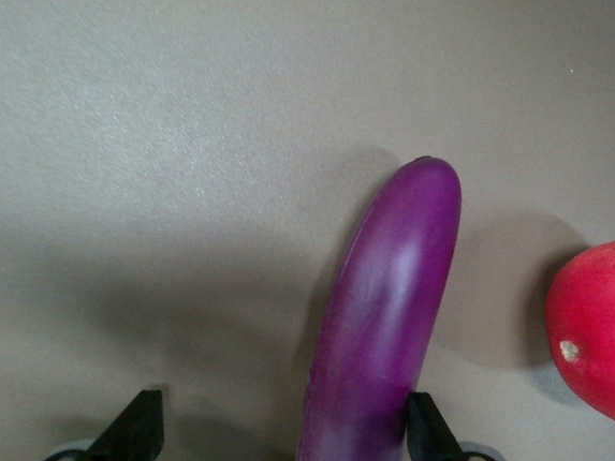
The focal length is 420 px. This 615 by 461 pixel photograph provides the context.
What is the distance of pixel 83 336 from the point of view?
0.472ft

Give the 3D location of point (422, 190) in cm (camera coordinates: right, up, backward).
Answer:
(4.0, 1.4, -14.5)

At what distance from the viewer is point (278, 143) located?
15.9cm

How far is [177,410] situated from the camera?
0.153 meters

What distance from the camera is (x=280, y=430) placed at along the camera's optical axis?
16.2 centimetres

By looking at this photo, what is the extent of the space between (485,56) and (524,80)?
0.023m

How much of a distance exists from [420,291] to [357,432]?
0.051m

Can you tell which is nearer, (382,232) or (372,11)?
(382,232)

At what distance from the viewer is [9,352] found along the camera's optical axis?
0.452 ft

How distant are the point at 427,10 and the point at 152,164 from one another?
128mm

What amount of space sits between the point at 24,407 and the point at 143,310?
1.97 inches

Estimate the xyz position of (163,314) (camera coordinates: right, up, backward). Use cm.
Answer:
(-5.2, -3.1, -15.1)

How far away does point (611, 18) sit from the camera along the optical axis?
20.0 centimetres

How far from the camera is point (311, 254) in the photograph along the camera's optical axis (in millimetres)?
164

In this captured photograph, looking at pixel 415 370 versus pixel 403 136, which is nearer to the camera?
pixel 415 370

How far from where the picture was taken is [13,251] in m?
0.137
